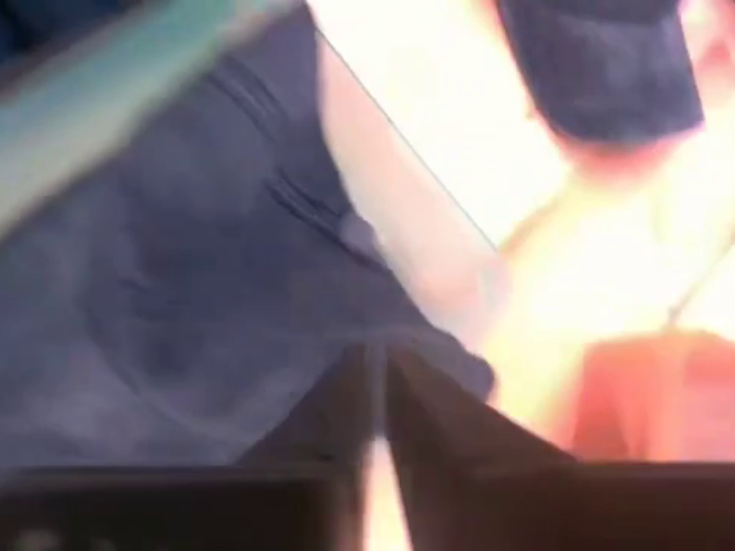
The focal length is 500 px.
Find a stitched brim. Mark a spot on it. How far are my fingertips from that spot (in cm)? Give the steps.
Where the fingertips would meet: pixel (385, 362), depth ~ 10.9 cm
Stitched brim: pixel (605, 69), depth ~ 32.1 cm
Ahead = object depth - fingertip depth = 32.1 - 10.9 = 21.2 cm
Right of the fingertips ~ 16.5 cm
Down from the fingertips ~ -15.4 cm
Distance = sqrt(ahead**2 + right**2 + down**2) = sqrt(21.2**2 + 16.5**2 + (-15.4)**2) = 31.0 cm
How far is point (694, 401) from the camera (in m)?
0.275
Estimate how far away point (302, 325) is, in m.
0.244
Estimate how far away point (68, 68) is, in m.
0.223
